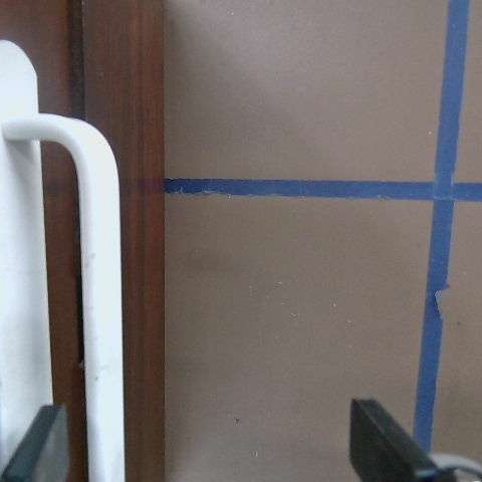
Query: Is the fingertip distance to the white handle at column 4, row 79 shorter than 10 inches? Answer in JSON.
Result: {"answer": true}
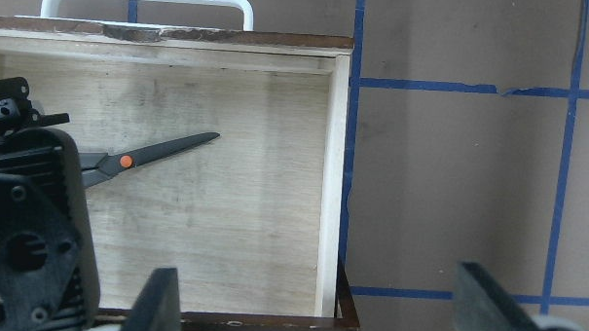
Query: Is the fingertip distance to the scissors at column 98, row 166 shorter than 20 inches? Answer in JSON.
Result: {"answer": true}
